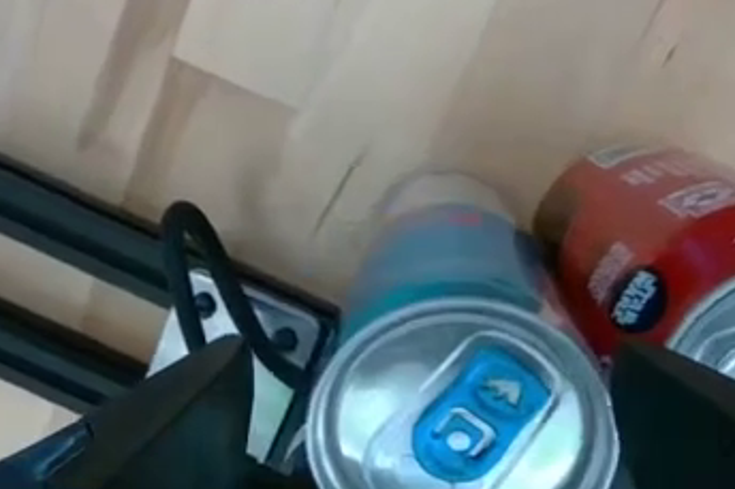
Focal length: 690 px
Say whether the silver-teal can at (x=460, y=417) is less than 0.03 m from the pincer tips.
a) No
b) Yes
b
